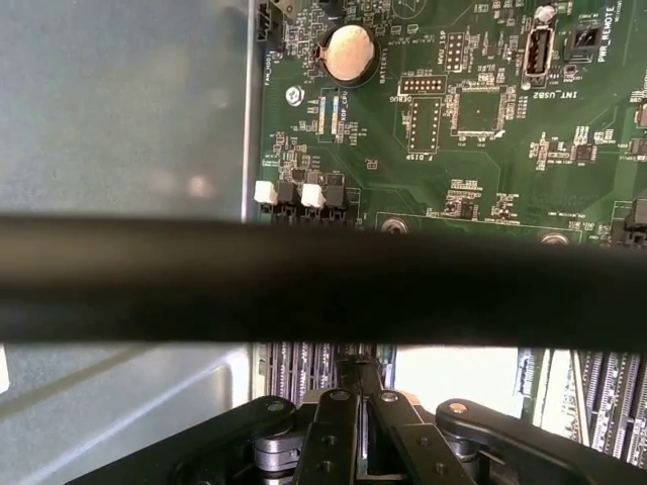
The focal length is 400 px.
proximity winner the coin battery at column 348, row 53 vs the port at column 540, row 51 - the port
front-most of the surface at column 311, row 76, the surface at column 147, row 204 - the surface at column 147, row 204
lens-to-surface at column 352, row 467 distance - 3.6 inches
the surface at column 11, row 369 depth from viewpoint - 3.7 inches
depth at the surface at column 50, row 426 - 4.1 inches
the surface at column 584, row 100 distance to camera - 5.0 inches
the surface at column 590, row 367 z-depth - 5.4 inches
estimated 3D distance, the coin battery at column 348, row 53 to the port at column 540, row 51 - 2.6 inches
